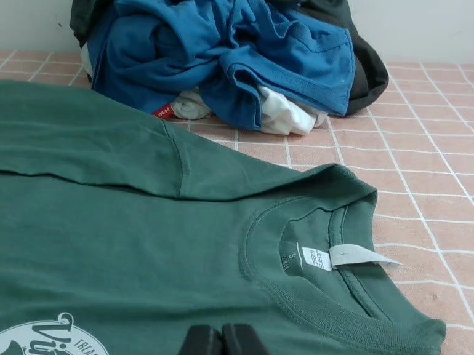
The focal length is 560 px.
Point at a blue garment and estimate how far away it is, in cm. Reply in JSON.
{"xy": [223, 43], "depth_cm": 53.3}
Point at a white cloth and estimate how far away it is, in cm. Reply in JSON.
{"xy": [291, 117], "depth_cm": 52.5}
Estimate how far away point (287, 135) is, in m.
0.54
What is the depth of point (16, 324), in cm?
31.7
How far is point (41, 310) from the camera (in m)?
0.33
